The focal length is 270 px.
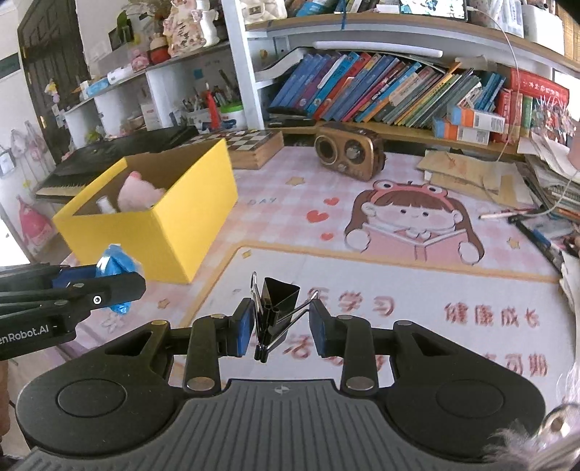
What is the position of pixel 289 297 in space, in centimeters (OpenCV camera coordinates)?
(0.5, 2.7, 12.6)

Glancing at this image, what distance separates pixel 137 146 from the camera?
0.771 meters

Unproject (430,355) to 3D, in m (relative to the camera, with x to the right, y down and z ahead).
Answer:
(0.045, 0.035, 0.067)

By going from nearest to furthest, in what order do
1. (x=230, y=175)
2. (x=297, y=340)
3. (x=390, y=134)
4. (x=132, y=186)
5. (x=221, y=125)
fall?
(x=297, y=340) → (x=132, y=186) → (x=230, y=175) → (x=390, y=134) → (x=221, y=125)

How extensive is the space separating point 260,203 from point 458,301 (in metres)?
0.340

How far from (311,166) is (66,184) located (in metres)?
0.935

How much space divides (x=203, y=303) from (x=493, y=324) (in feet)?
1.103

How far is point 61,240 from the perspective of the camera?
6.411ft

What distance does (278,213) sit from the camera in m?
0.429

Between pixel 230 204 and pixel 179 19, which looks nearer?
pixel 230 204

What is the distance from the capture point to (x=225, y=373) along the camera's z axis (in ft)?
0.770

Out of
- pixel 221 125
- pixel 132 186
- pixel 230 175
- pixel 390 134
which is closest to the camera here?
pixel 132 186

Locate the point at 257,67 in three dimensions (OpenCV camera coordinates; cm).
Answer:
(-6.1, -48.0, 64.0)

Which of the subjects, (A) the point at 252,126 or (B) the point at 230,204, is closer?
(B) the point at 230,204

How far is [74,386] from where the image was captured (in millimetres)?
43

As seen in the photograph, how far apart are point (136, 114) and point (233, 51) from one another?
0.726m

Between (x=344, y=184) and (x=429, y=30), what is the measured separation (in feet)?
1.534

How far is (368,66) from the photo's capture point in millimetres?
532

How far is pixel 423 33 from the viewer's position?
438mm

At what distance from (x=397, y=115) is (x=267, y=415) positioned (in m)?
0.705

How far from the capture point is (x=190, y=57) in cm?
79.3

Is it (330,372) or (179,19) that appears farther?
(179,19)

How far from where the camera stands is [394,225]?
36.7 centimetres
